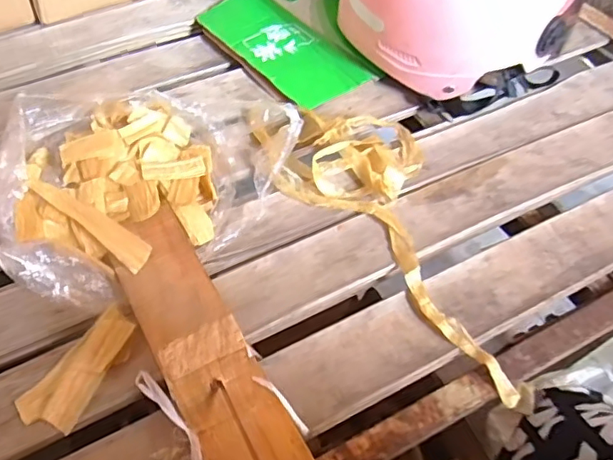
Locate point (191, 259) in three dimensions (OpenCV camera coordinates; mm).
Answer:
(-87, 22, 416)

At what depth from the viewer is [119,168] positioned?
44.4cm

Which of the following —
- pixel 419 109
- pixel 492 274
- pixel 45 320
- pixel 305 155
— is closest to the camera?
pixel 45 320

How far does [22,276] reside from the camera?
37.3cm

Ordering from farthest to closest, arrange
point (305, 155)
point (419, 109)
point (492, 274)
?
1. point (419, 109)
2. point (305, 155)
3. point (492, 274)

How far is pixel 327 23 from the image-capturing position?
24.77 inches

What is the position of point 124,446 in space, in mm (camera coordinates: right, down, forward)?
(-119, 140, 369)

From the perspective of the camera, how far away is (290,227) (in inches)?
18.68

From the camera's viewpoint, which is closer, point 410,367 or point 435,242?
point 410,367

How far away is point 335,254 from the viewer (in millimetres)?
463

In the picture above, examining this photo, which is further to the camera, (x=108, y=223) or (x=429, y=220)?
(x=429, y=220)

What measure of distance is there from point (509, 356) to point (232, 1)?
18.64 inches

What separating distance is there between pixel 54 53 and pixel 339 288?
397mm

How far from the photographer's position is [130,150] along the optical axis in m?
0.46

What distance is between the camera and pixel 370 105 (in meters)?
0.57

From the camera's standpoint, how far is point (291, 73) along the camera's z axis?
572mm

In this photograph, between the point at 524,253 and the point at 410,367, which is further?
the point at 524,253

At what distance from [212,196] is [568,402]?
0.33m

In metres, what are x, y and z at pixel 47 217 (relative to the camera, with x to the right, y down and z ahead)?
(-0.197, -0.009, 0.407)

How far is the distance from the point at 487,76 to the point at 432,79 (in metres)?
0.06

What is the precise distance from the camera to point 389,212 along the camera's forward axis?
49.0 cm

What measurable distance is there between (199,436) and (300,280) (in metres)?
0.14

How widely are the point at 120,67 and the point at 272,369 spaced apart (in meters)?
0.36
